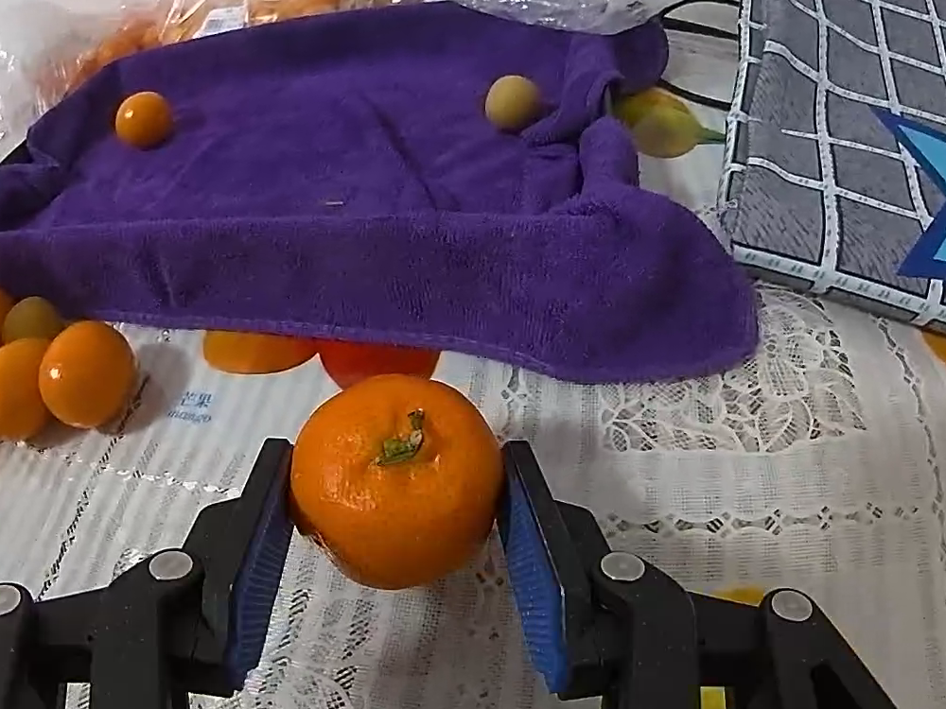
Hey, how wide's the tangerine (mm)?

41 millimetres

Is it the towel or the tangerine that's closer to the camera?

The tangerine

